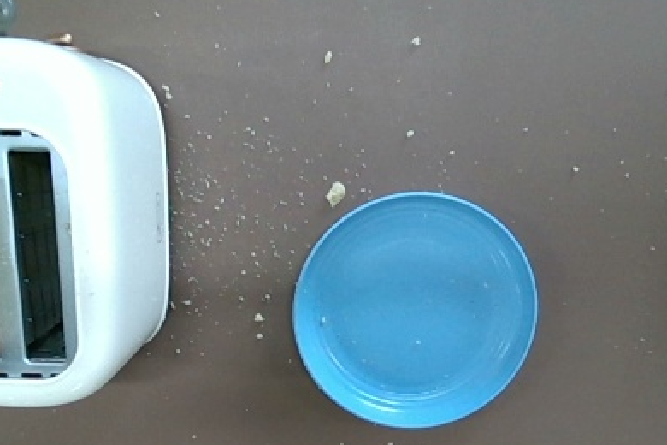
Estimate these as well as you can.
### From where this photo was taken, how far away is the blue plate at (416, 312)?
Roughly 55.4 cm.

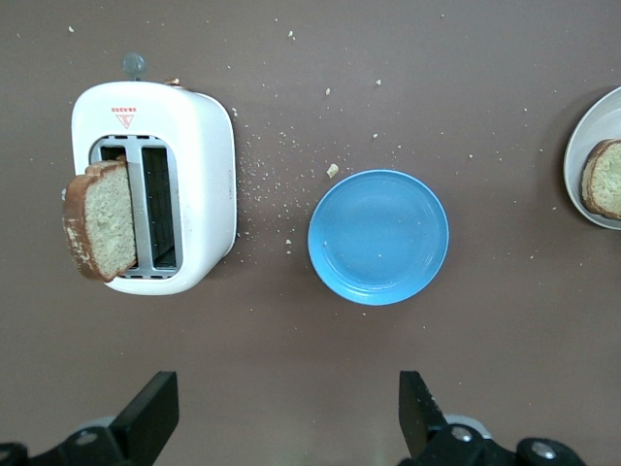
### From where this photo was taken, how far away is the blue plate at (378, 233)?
Roughly 54.3 cm.

